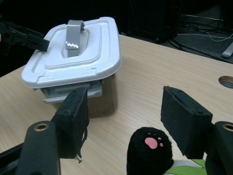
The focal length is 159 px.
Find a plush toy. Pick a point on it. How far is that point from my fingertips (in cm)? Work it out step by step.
Where the fingertips would meet: at (123, 96), depth ≈ 11.2 cm
Plush toy: at (149, 150), depth ≈ 16.2 cm
Ahead = object depth - fingertip depth = 16.2 - 11.2 = 5.0 cm
Right of the fingertips ≈ 3.1 cm
Down from the fingertips ≈ 5.9 cm
Total distance = √(ahead² + right² + down²) = √(5.0² + 3.1² + 5.9²) = 8.3 cm
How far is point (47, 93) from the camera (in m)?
0.27
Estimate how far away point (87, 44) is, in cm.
31.6
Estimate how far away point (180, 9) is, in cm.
158.4
